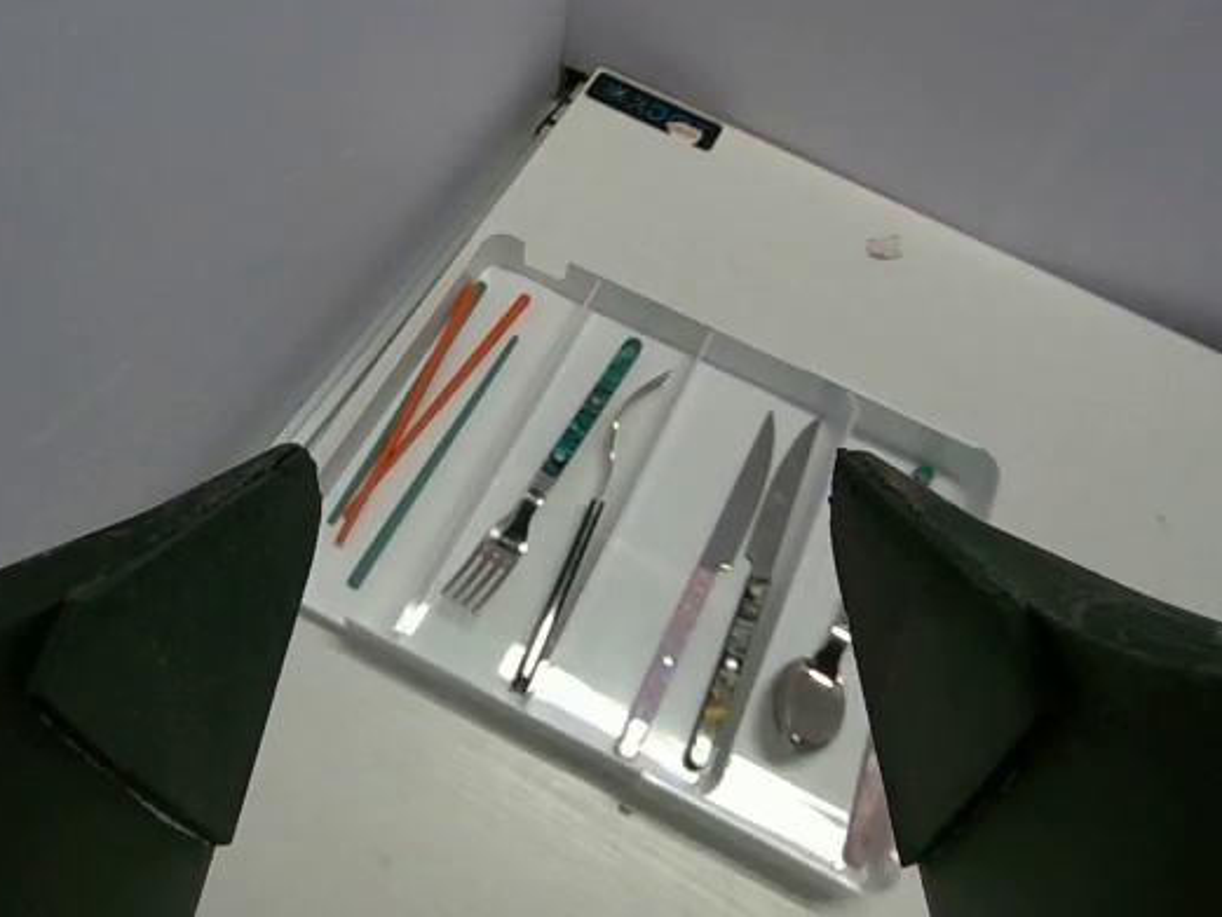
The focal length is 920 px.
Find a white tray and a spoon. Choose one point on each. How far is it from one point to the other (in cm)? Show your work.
White tray: pixel (775, 810), depth ≈ 48.1 cm
Spoon: pixel (805, 693), depth ≈ 49.9 cm
Difference in the image plane ≈ 5.9 cm
Depth difference = 49.9 − 48.1 = 1.8 cm
Straight-line distance = √(difference in the image plane² + depth difference²) = √(5.9² + 1.8²) = 6.2 cm
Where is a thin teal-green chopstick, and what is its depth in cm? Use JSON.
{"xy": [416, 488], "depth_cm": 54.0}
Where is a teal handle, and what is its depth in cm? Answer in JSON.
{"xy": [629, 348], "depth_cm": 60.5}
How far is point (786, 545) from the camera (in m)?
0.56
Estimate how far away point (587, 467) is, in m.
0.56
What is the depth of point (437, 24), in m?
0.54
